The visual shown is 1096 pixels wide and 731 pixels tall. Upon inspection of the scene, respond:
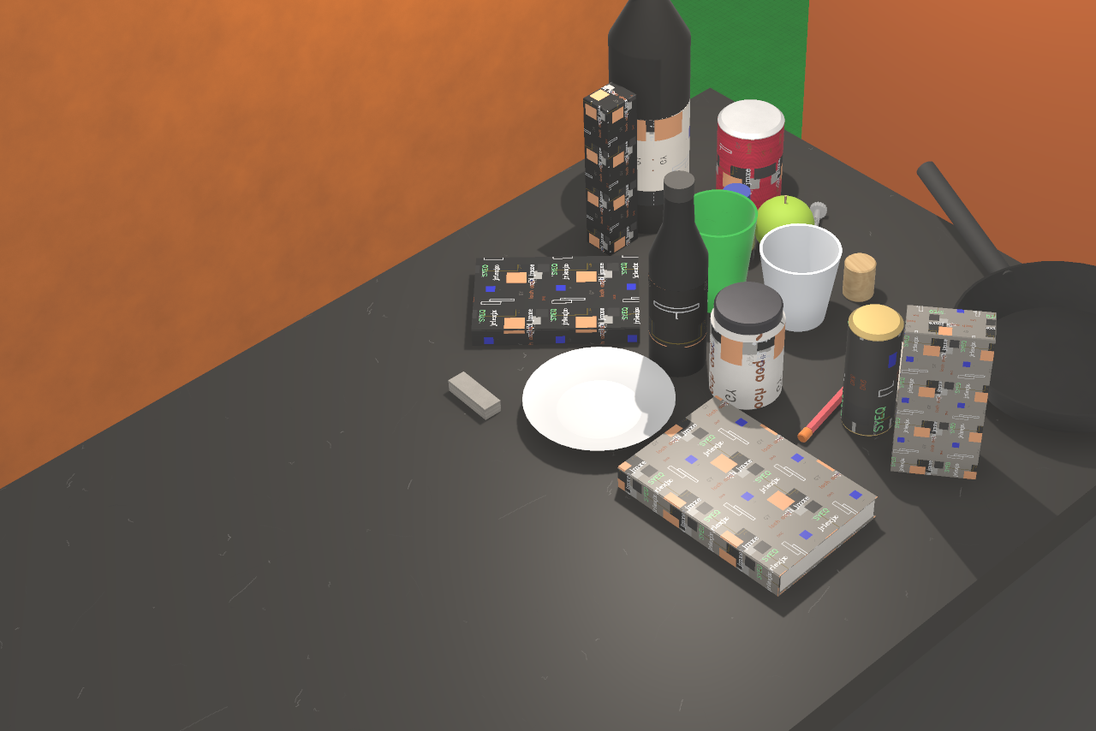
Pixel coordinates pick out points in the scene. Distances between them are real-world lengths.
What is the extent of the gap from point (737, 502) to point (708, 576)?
81 mm

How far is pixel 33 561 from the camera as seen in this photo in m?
1.961

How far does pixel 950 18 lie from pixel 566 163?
52.1cm

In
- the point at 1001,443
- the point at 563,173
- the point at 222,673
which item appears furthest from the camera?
the point at 563,173

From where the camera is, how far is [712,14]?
4116mm

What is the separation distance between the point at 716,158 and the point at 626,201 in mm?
202

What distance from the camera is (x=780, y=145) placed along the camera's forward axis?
89.68 inches

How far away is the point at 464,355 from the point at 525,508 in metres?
0.235

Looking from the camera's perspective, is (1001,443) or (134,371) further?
(134,371)

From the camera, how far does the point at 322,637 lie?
187.7 cm

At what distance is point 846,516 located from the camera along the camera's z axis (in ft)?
6.330

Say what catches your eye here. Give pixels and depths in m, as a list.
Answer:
- cup (801, 271): 2.194 m
- plate (598, 398): 2.098 m

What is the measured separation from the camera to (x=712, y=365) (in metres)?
2.068

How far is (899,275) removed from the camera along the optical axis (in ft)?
7.329

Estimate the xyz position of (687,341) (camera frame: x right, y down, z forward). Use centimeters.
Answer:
(14.2, -2.4, 209.2)

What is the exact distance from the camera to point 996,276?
2.160 meters

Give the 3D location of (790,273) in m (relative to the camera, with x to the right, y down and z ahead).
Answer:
(0.248, -0.094, 2.104)

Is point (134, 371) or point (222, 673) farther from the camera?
point (134, 371)
